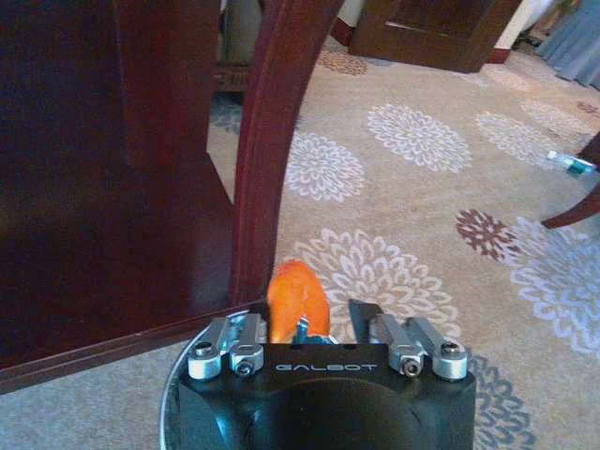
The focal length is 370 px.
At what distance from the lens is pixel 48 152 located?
73.8 cm

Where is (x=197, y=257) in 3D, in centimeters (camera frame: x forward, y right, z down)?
(70.9, -19.1, 5.7)

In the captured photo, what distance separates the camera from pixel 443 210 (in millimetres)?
1144

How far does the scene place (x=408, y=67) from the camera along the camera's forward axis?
6.349ft

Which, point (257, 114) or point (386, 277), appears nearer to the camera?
point (257, 114)

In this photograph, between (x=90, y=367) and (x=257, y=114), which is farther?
(x=90, y=367)

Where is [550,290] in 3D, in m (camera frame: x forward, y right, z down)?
(1.022, 0.716, 0.175)

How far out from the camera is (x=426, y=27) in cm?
185.8

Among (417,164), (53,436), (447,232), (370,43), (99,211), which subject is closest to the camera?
(53,436)

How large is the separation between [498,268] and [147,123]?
97.9 centimetres

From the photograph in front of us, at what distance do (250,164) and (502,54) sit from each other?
2.620 m

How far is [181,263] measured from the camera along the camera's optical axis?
690 millimetres

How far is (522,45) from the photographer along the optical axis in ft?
9.674

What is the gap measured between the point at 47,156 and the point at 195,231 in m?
0.341

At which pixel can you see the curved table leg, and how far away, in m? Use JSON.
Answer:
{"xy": [273, 141], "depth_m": 0.474}

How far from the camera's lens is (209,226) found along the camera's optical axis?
76.7cm

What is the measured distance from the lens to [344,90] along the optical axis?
1545 millimetres

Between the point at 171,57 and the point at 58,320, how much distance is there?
50.4 centimetres
